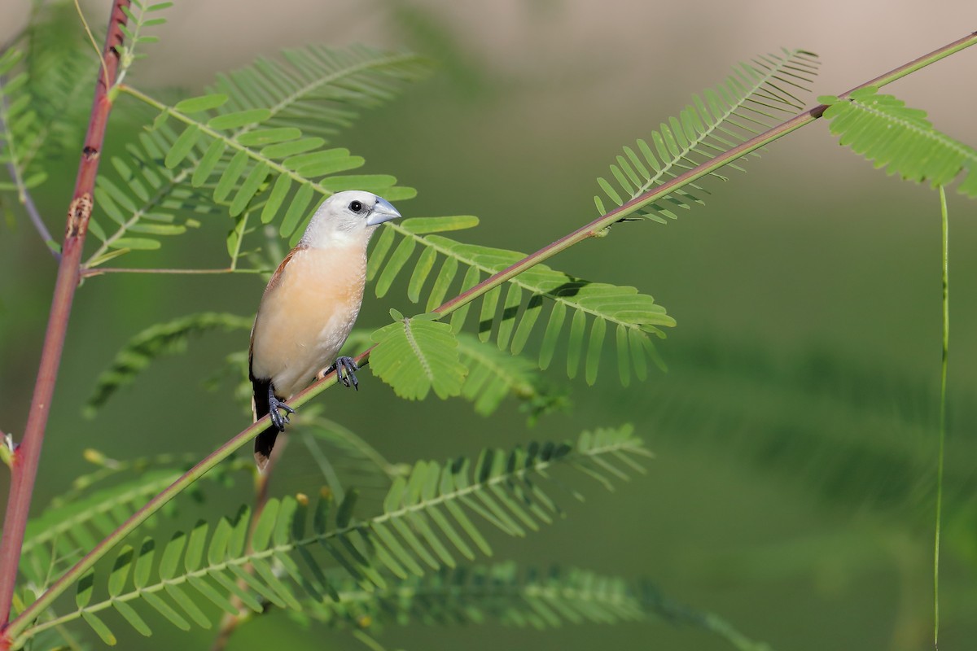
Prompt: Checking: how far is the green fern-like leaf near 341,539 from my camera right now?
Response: around 540 mm

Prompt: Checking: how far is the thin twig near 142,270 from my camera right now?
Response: around 502 mm

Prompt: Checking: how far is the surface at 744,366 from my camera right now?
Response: around 609 mm

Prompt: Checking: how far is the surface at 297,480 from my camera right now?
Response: around 744 mm

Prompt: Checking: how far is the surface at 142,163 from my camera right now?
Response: around 577 mm

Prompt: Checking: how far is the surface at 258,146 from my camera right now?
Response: around 527 mm

